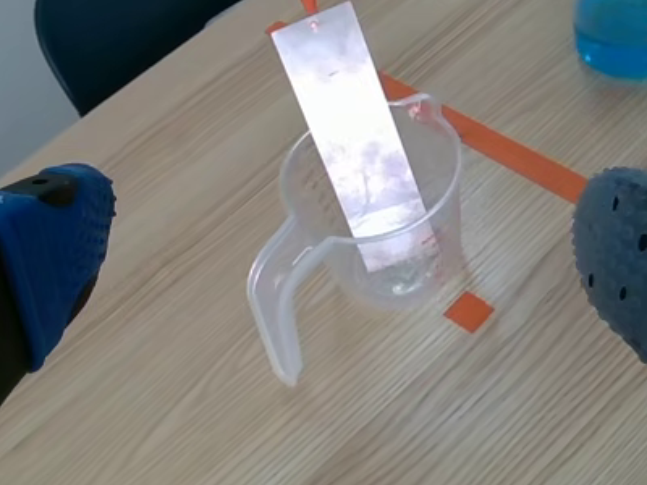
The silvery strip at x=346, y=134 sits 34.4 cm from the camera.
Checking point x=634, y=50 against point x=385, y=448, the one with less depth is point x=385, y=448.
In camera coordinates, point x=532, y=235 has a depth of 37.3 cm.
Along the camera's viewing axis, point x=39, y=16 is 59.7 cm out.
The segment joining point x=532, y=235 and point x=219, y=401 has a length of 20.3 cm.
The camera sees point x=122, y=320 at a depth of 41.5 cm.
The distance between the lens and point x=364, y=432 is 33.1 cm.
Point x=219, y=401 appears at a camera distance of 36.3 cm.
